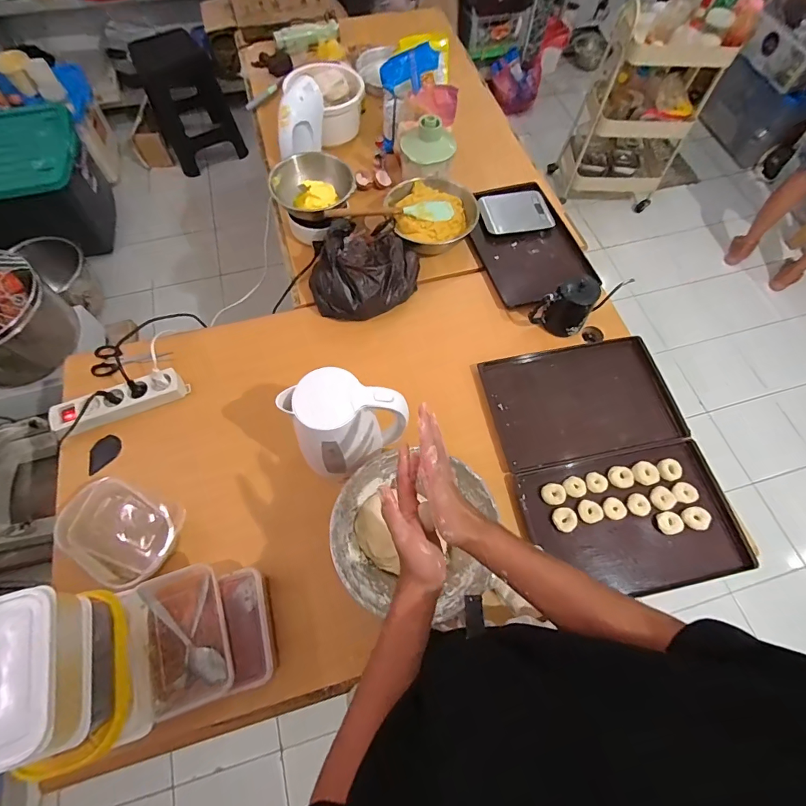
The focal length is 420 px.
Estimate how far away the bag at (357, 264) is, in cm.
90.9
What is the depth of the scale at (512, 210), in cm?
105.6
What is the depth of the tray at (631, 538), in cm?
76.4
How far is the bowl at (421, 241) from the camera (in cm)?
100.1
